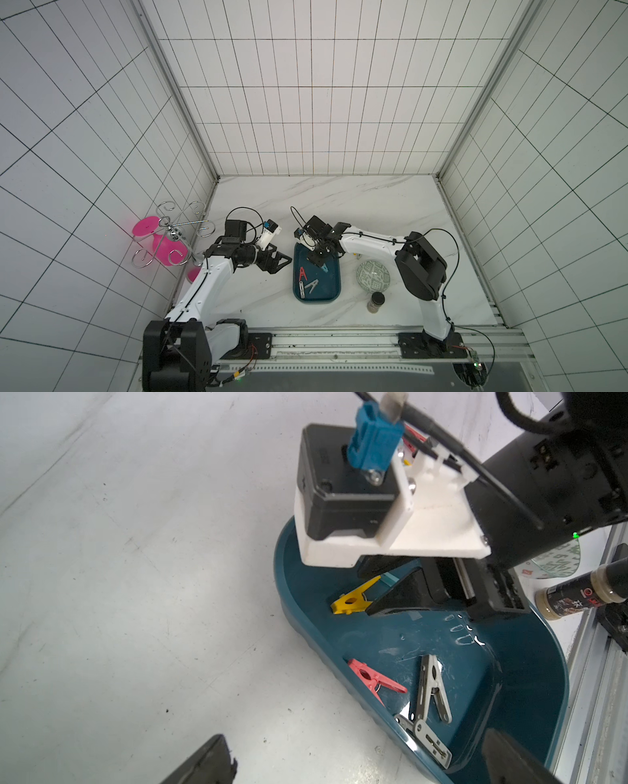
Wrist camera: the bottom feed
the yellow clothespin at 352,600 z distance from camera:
0.231 m.
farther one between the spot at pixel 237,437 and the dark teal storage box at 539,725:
The spot at pixel 237,437.
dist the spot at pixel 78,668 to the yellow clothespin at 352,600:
0.184 m.
